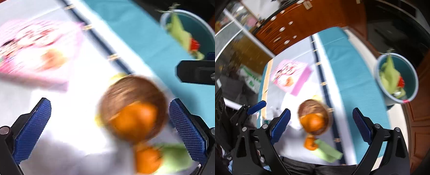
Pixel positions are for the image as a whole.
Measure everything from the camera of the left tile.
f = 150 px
What's the range from the camera to the orange at (147,159)? Answer: 8 in.
What is the true 3D distance from the bucket at (206,32) to the spot at (140,15)? Answer: 12 in.
How much distance lies between the spot at (17,96) and the orange at (147,159), point to point? Answer: 9 in.
From the camera's point of view, is the napkin at (174,156) more than 5 in away? (yes/no) Answer: Yes.
Which sits further from the lens, the spot at (170,113) or the bucket at (206,32)? Answer: The bucket at (206,32).
